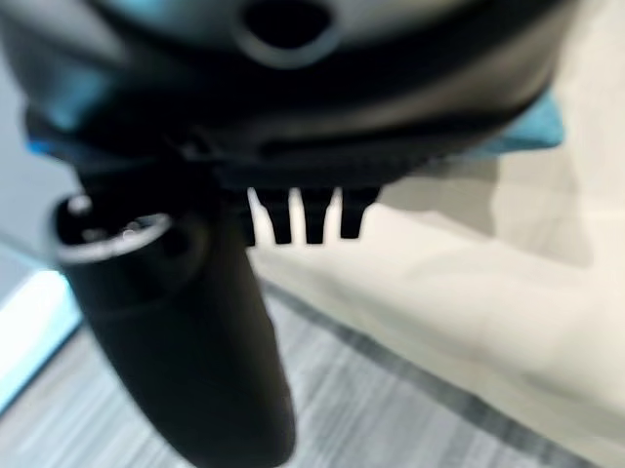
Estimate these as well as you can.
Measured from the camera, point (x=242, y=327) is 6.7 centimetres away.
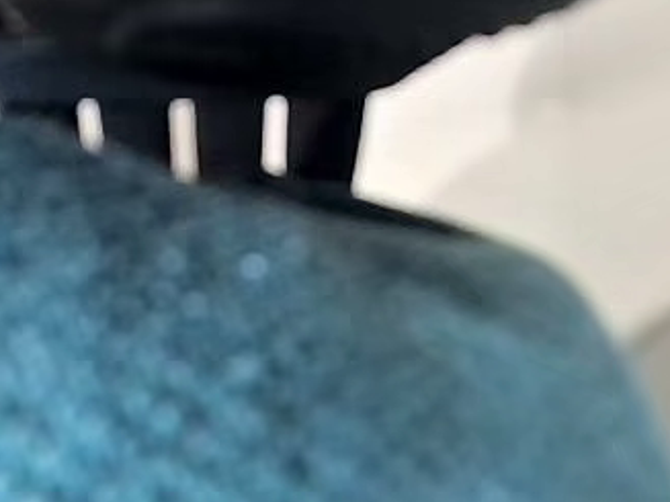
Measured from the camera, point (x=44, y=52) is 5.7 centimetres away.
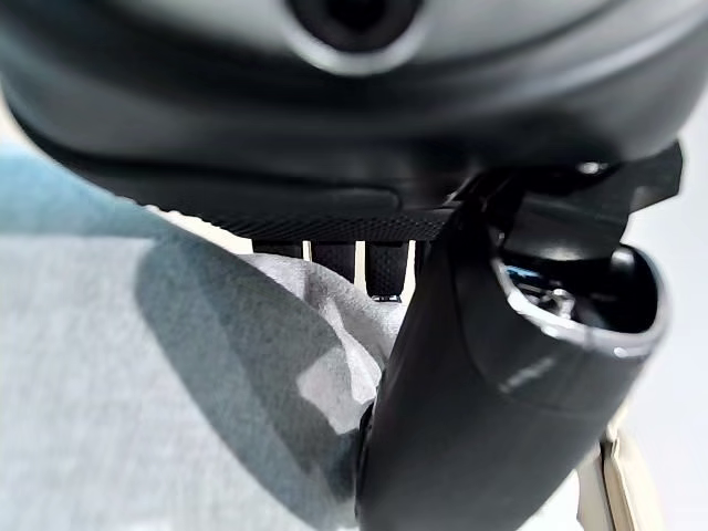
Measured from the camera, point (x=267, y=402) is 8.2 centimetres away.
